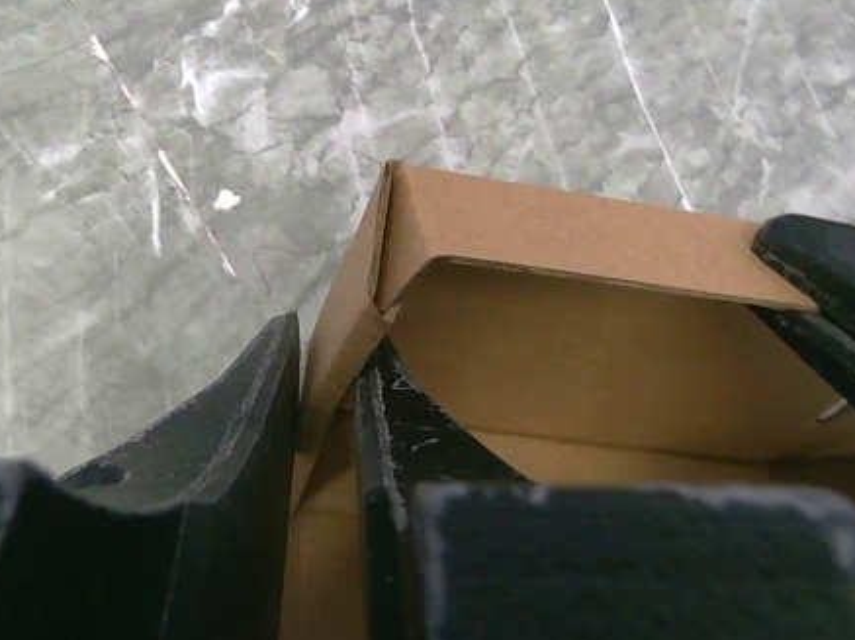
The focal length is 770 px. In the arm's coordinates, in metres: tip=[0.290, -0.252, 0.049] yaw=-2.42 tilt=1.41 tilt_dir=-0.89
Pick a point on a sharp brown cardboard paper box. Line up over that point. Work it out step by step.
Sharp brown cardboard paper box: pixel (582, 327)
Spot straight below the gripper: (329, 340)
Error right in the image ~ 0.048 m
Error up in the image ~ 0.003 m
Image right, in the arm's axes = (cos(yaw), sin(yaw)) = (cos(-2.42), sin(-2.42)) = (-0.751, -0.661)
Image up, in the arm's axes = (-sin(yaw), cos(yaw)) = (0.661, -0.751)
Move = error right * image right + error up * image up = 0.048 * (-0.751, -0.661) + 0.003 * (0.661, -0.751) = (-0.034, -0.034) m
Target = tip + move = (0.290, -0.252) + (-0.034, -0.034) = (0.256, -0.286) m
Distance to move = sqrt((-0.034)**2 + (-0.034)**2) = 0.048 m
Lined up before moving (within 0.02 m)? 0.048 >= 0.02, so no
